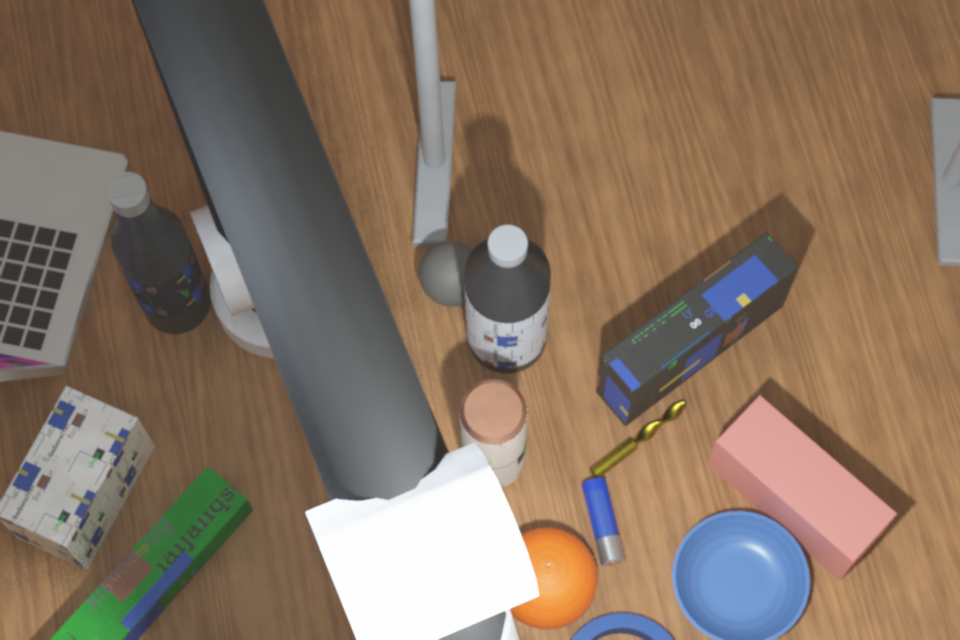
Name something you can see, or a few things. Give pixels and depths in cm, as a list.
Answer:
- box (695, 329): 149.8 cm
- battery (603, 522): 151.5 cm

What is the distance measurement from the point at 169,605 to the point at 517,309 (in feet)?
1.243

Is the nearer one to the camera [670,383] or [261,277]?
[261,277]

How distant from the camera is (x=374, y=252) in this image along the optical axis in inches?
64.01

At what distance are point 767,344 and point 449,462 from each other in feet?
2.180

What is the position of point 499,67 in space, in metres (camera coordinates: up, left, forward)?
(0.231, -0.018, 1.690)

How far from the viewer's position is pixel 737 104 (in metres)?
1.674

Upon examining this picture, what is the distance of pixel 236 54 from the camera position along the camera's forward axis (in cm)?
103.0

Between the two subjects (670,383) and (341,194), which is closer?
(341,194)

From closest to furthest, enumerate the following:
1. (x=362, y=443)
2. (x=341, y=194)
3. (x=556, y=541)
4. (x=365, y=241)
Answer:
(x=362, y=443) → (x=341, y=194) → (x=556, y=541) → (x=365, y=241)

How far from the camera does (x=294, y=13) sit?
171.3 centimetres

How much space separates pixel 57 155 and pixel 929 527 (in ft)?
2.699

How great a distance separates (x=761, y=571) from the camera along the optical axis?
4.974 ft

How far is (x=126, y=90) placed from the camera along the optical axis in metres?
1.686

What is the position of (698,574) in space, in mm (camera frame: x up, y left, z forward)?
(-208, -179, 1515)

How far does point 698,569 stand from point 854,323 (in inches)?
10.27

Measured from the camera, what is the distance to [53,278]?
160.6 cm

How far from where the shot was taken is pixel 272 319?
3.303 feet
